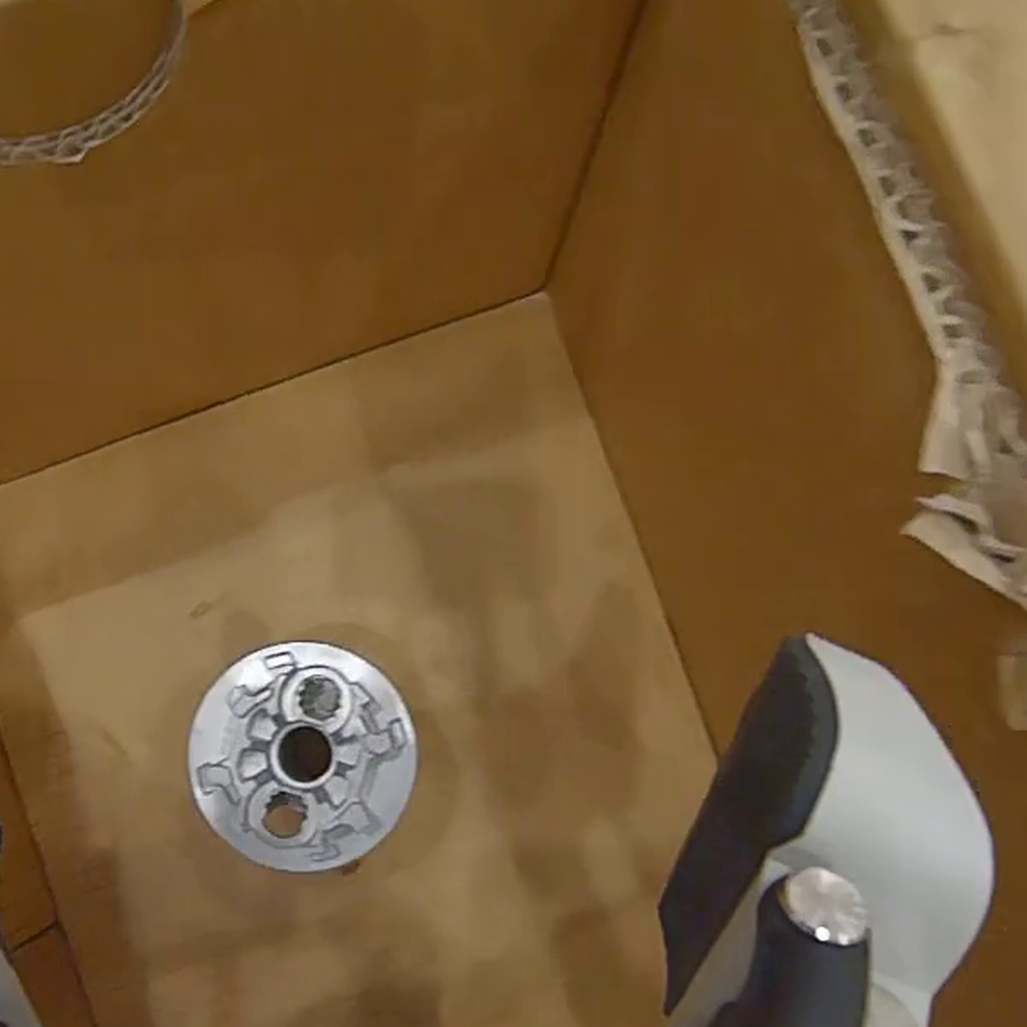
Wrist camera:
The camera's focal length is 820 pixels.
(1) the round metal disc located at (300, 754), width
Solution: Close to 58 mm.
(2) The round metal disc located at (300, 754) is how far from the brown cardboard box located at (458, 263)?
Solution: I'd say 145 mm.
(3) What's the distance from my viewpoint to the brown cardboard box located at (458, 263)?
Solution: Roughly 232 mm.
